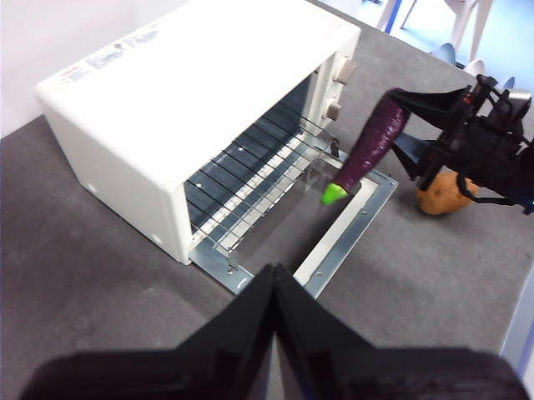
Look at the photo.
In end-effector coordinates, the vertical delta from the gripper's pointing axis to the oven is 5 cm up.
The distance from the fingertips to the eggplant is 37 cm.
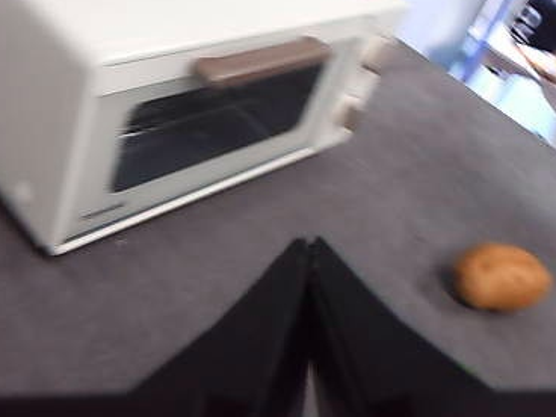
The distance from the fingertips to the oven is 36 cm.
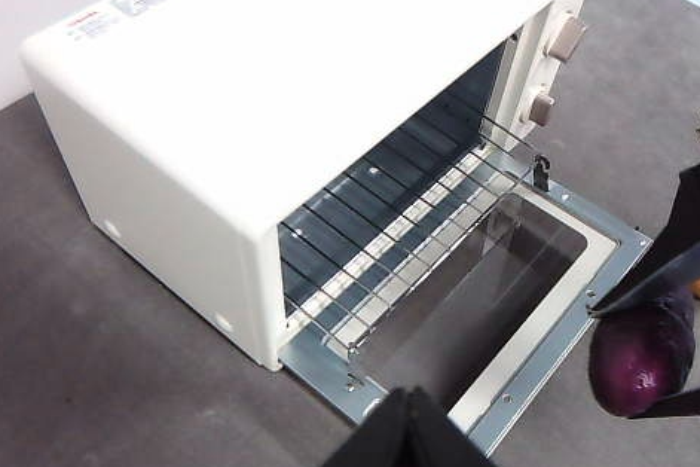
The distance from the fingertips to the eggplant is 21 cm.
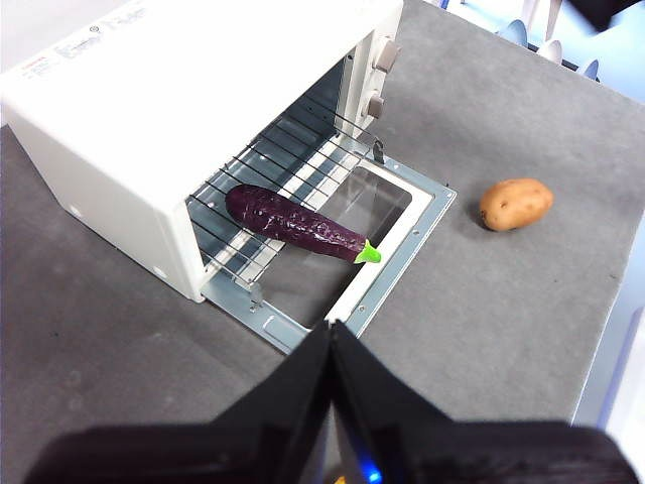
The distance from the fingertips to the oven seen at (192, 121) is 30 cm.
